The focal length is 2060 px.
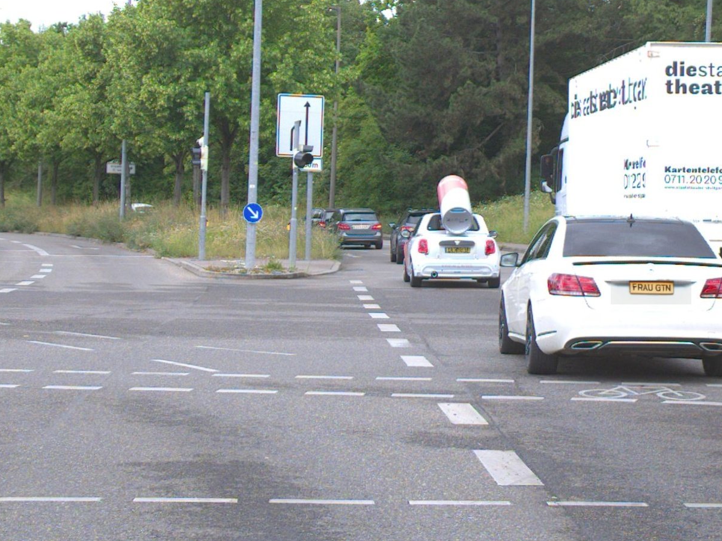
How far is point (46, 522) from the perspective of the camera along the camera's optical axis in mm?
9699

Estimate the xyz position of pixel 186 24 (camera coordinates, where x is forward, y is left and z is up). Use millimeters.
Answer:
(60883, 5179, 7242)

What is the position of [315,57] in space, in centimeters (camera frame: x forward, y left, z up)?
(6219, 138, 639)

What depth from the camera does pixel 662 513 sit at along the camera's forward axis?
33.5ft

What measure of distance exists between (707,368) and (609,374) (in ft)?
4.39

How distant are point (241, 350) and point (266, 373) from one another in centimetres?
308

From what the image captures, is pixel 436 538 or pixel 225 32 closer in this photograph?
pixel 436 538

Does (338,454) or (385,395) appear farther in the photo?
(385,395)

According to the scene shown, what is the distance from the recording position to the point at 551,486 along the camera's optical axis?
11.1 meters

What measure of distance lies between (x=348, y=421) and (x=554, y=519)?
4.38 metres

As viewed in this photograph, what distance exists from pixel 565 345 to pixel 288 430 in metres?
4.49

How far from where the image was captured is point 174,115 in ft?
202

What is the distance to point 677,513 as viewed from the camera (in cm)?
1013

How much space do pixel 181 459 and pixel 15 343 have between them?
10367 mm

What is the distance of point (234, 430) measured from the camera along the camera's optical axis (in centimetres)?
1342

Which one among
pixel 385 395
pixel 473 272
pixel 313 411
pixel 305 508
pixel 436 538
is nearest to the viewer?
pixel 436 538

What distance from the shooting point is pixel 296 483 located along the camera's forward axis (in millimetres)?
10987

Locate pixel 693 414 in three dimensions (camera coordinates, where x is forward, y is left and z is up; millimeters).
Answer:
(15136, -2434, -1044)

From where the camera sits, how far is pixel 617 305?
17062mm

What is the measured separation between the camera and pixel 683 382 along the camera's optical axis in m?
18.2

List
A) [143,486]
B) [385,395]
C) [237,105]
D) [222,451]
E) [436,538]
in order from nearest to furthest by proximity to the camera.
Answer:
[436,538]
[143,486]
[222,451]
[385,395]
[237,105]

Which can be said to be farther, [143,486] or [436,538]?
[143,486]

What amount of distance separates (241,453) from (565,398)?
15.1 feet
